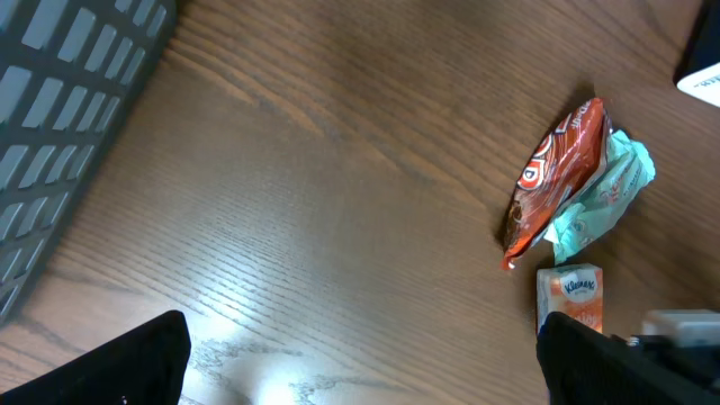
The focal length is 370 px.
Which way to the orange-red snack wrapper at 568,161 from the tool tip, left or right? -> Should be right.
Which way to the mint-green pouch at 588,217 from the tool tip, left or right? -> Should be right.
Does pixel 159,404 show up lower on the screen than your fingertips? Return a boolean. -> True.
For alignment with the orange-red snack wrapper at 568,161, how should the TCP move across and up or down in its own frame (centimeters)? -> Move the gripper 17.6 centimeters right and 3.2 centimeters down.
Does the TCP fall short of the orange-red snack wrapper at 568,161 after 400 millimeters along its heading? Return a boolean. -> false
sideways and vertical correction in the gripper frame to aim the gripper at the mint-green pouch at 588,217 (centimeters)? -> The in-plane displacement from the gripper axis to the mint-green pouch at 588,217 amounts to 18.8 centimeters right and 7.1 centimeters down.
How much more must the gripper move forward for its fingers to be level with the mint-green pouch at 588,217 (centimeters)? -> It's 19.6 centimeters.
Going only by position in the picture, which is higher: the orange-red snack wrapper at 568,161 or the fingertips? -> The orange-red snack wrapper at 568,161 is higher in the picture.
